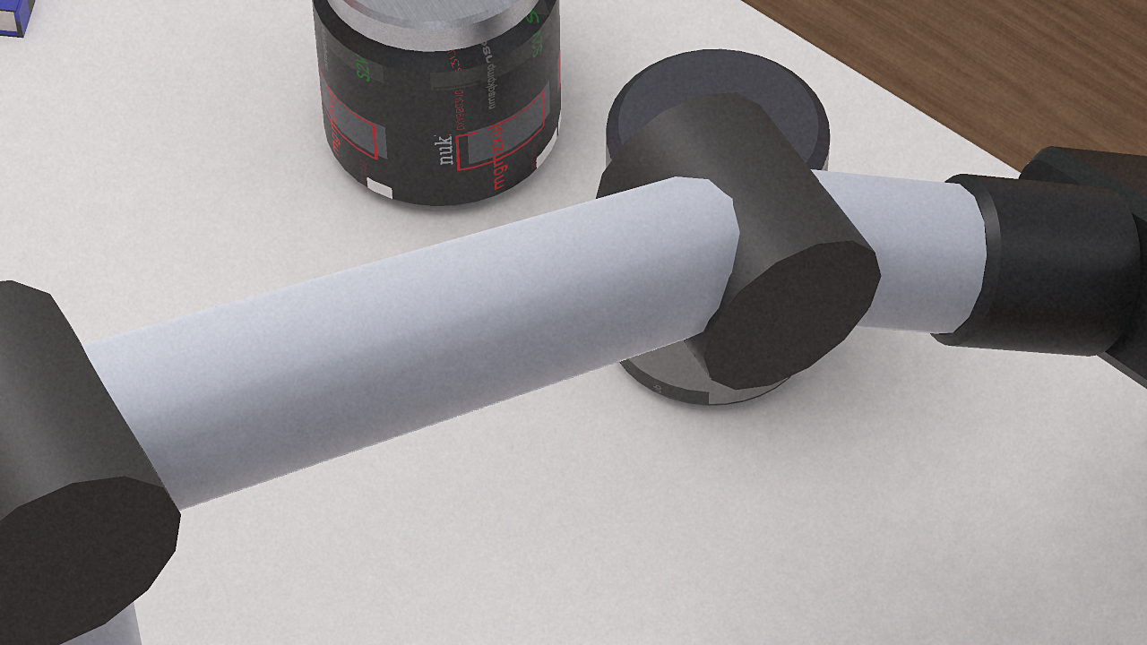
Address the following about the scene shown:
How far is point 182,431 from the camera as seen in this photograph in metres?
0.797

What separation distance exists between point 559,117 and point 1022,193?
0.951ft

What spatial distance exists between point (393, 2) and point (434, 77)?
1.18 inches

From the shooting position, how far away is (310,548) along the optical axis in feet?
3.794

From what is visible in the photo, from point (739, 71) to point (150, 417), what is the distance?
39.6 centimetres

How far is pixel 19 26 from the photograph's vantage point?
1.295 meters

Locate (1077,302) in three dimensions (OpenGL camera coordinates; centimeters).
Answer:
(14.8, 0.6, -100.6)

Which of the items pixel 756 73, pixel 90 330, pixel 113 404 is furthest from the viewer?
pixel 90 330

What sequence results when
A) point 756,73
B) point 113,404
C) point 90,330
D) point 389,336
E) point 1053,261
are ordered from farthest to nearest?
point 90,330 > point 756,73 > point 1053,261 > point 389,336 > point 113,404

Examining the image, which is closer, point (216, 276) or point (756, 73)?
point (756, 73)

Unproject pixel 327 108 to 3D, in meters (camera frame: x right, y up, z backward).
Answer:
(-0.089, 0.077, -1.239)

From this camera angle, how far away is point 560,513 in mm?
1165

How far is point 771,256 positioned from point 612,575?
23.1 cm

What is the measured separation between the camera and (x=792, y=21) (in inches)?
90.86

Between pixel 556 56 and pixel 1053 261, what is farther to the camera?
pixel 556 56

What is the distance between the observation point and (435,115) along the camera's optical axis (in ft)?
3.941

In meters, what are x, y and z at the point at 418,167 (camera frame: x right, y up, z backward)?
(-0.056, 0.056, -1.224)

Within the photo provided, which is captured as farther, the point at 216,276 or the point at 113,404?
the point at 216,276

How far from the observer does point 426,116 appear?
1202mm

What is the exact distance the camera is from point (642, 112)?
3.705 feet

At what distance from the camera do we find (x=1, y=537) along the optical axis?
75.0 cm

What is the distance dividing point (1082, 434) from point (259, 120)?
327mm

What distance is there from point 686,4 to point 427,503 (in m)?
0.249
